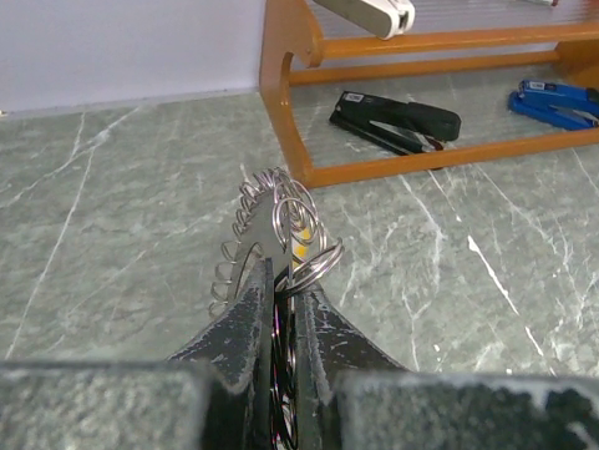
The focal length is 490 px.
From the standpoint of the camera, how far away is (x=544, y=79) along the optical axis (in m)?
0.742

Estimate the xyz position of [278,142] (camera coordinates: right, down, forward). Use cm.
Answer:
(-2.6, -10.0, 59.1)

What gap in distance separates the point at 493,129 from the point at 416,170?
0.518ft

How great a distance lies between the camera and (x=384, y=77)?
2.255 ft

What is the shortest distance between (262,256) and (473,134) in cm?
56.9

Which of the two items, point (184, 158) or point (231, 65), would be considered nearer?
point (184, 158)

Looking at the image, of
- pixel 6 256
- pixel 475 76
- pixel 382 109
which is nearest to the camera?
pixel 6 256

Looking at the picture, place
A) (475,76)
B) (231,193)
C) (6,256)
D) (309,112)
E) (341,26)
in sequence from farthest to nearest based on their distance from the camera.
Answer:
1. (475,76)
2. (309,112)
3. (231,193)
4. (341,26)
5. (6,256)

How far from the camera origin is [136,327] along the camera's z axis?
435mm

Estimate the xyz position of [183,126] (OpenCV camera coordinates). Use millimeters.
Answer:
(-140, -119, 585)

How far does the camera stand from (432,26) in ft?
1.651

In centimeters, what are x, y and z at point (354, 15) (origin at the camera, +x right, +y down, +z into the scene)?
(5.4, -20.5, 47.3)

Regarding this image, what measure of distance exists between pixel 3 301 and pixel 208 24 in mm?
364

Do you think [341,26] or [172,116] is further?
[172,116]

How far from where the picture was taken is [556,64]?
760 millimetres

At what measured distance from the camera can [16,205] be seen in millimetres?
490

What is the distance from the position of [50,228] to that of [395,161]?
1.237 feet

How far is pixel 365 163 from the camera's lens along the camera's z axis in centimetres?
55.7

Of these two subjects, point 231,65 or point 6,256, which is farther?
point 231,65

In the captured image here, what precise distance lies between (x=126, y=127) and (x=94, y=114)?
1.79 inches

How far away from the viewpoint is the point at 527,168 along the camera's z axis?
2.056 feet

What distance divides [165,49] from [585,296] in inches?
21.51

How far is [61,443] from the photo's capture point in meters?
0.031
